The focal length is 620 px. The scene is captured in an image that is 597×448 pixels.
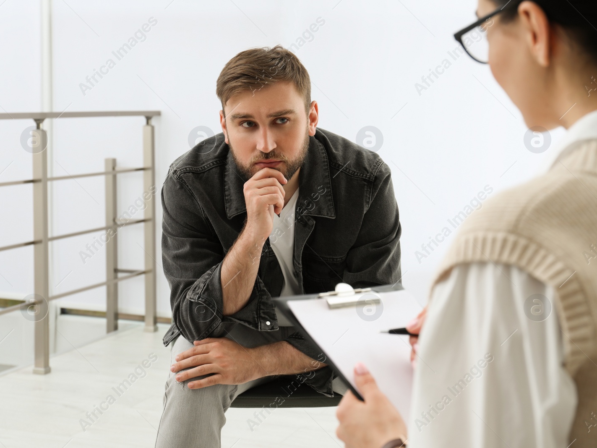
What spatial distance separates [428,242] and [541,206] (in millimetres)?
2412

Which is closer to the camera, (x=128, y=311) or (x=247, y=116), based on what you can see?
(x=247, y=116)

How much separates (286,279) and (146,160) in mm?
1833

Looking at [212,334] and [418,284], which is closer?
[212,334]

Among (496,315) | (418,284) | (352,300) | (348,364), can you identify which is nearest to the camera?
(496,315)

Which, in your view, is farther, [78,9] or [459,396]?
[78,9]

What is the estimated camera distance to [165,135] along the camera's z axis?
3.18 metres

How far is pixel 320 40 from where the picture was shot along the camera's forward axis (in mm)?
2903

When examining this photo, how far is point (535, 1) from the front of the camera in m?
0.53

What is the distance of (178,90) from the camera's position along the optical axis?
3.12 metres

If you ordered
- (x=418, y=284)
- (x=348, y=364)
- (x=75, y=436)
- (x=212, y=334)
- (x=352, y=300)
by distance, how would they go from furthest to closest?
(x=418, y=284) → (x=75, y=436) → (x=212, y=334) → (x=352, y=300) → (x=348, y=364)

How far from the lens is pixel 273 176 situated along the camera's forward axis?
56.6 inches

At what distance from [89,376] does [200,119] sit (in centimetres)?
134

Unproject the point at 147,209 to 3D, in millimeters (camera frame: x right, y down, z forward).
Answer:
(-790, -77, 3213)

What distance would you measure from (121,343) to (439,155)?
1.77 meters

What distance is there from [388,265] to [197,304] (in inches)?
18.5

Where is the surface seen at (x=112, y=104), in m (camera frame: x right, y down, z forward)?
(-0.97, -0.62, 3.18)

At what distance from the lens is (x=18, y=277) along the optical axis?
129 inches

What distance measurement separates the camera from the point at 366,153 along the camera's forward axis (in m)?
1.57

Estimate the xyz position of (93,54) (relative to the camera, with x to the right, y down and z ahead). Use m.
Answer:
(-1.06, -0.88, 3.16)

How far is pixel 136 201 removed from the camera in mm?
3220

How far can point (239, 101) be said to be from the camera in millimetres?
1429

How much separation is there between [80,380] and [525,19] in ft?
7.99
